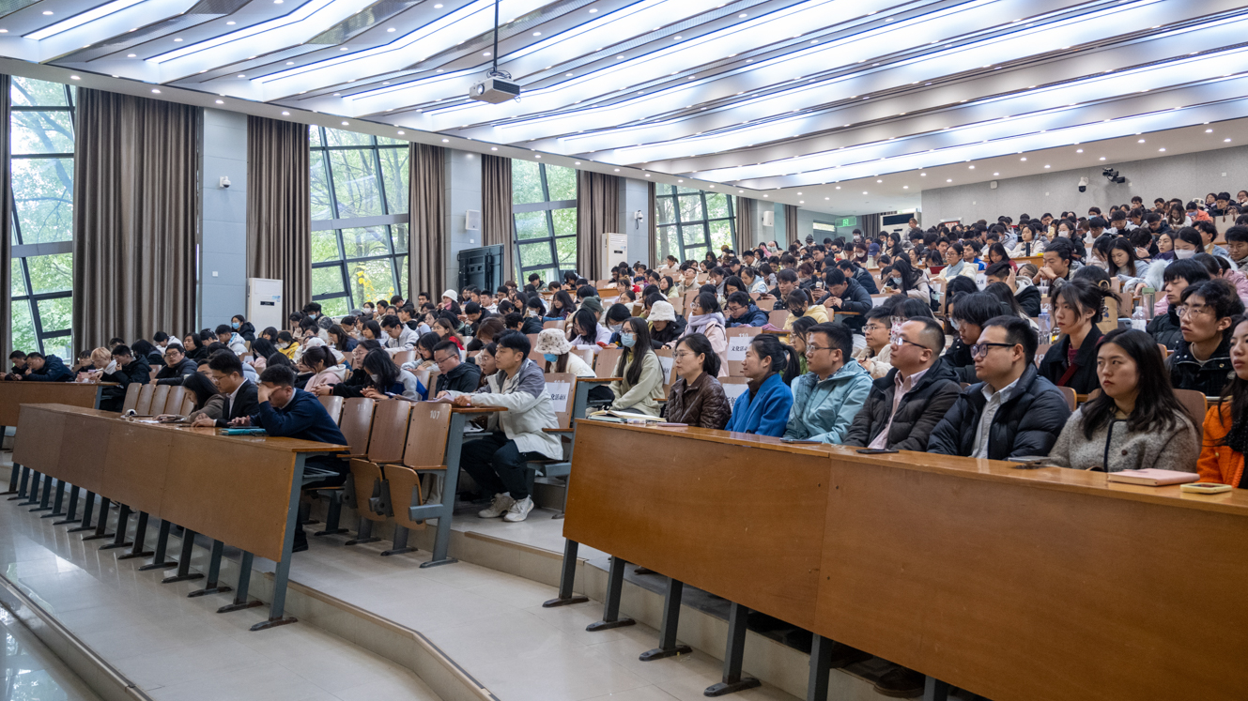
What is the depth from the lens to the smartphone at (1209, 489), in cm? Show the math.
Edge pixels: (1180, 487), (1232, 489)
Actual size parallel to the image plane ≈ 10.2 cm
Size in pixels = √((1232 − 1180)² + (489 − 487)²) = 52 px
Focal length ≈ 890 px
Distance = focal length × actual size / size in pixels = 890 × 10.2 / 52 = 174.6 cm
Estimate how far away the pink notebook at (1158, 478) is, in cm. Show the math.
Edge pixels: (1106, 477), (1199, 477)
Actual size parallel to the image plane ≈ 19.1 cm
Size in pixels = 1199 − 1106 = 93 px
Distance = focal length × actual size / size in pixels = 890 × 19.1 / 93 = 182.8 cm
